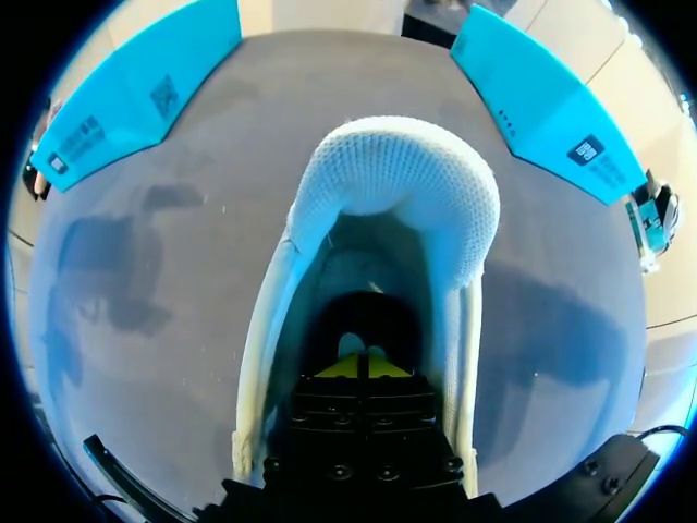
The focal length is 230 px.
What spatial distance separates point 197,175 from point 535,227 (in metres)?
0.329

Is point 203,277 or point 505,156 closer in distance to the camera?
point 203,277

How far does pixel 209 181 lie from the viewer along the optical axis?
14.8cm

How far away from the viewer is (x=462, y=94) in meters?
0.232

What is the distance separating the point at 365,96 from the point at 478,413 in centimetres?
31.7

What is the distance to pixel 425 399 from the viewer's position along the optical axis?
0.072 meters

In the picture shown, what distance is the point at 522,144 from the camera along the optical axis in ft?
0.641

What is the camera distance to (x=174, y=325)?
0.120m

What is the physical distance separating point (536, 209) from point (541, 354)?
155 millimetres

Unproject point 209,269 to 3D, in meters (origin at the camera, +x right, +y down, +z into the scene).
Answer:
(-0.107, 0.001, 0.134)

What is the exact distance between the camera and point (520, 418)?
5.52 inches

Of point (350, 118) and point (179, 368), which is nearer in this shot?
point (179, 368)

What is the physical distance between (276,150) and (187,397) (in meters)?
0.205

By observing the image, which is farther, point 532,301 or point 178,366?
point 532,301

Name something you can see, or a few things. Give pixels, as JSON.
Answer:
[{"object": "shoe", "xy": [382, 207]}]

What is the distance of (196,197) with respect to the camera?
143 millimetres

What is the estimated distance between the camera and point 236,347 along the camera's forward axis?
0.126m

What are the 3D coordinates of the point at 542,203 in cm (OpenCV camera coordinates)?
(21.3, -7.7, 20.4)
